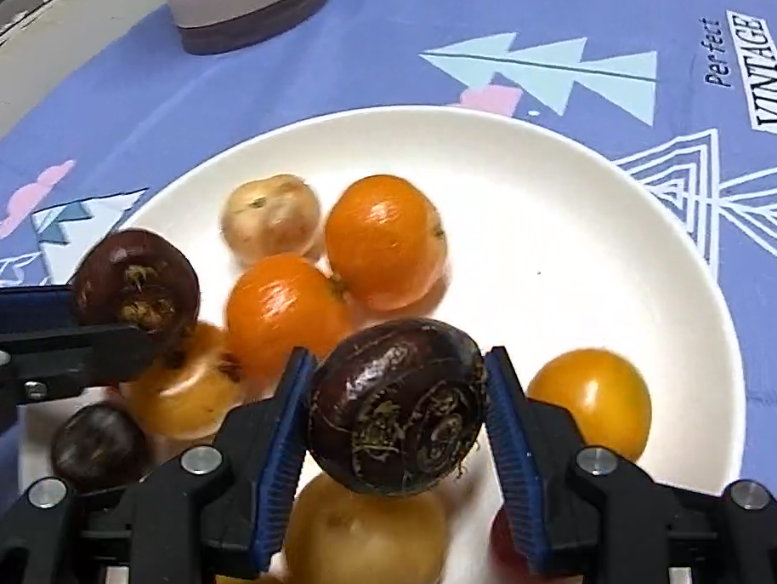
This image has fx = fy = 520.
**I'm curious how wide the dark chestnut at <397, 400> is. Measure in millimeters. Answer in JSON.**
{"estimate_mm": 35}

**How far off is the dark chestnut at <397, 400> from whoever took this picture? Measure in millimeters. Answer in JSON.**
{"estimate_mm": 94}

